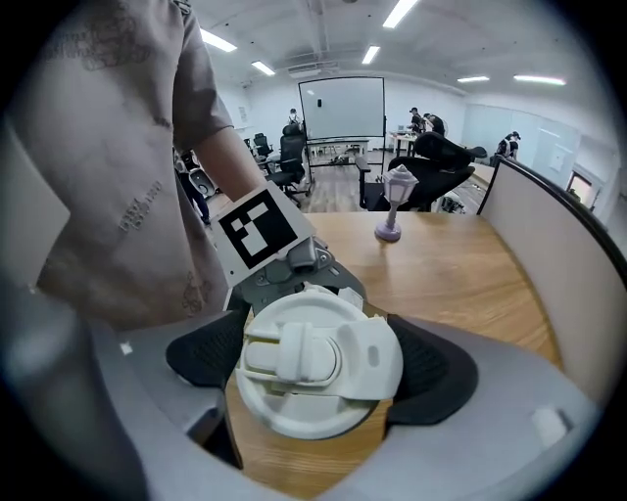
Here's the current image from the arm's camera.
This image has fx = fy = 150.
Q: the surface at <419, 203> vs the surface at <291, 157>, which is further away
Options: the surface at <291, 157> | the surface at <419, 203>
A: the surface at <291, 157>
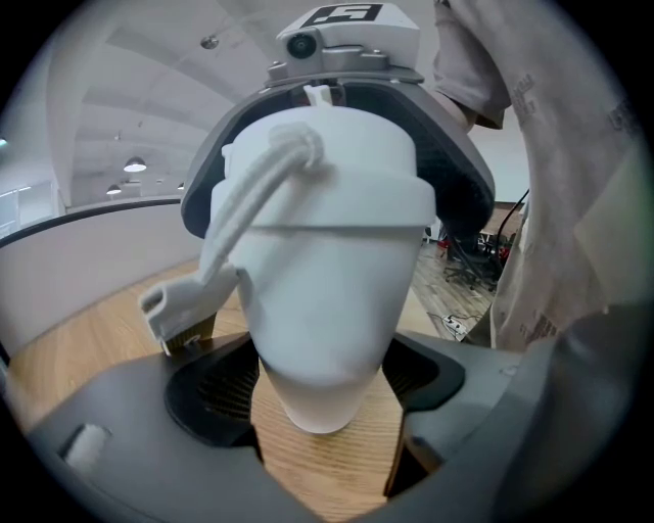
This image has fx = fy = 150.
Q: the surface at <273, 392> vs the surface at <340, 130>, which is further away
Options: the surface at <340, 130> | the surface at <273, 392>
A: the surface at <273, 392>
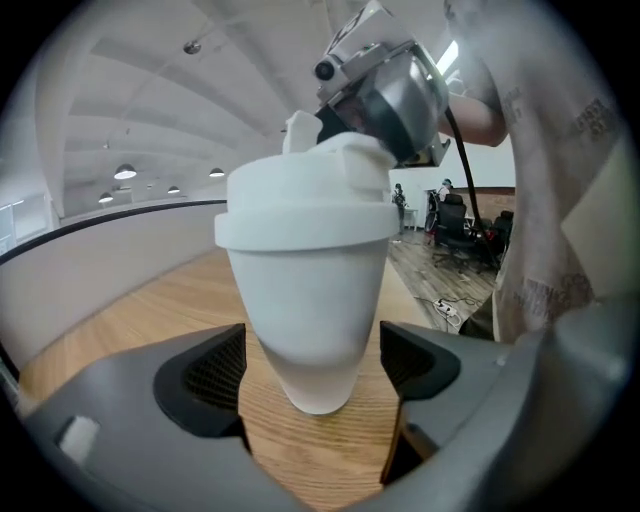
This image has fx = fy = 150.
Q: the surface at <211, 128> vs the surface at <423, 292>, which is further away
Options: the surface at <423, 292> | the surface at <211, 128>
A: the surface at <211, 128>
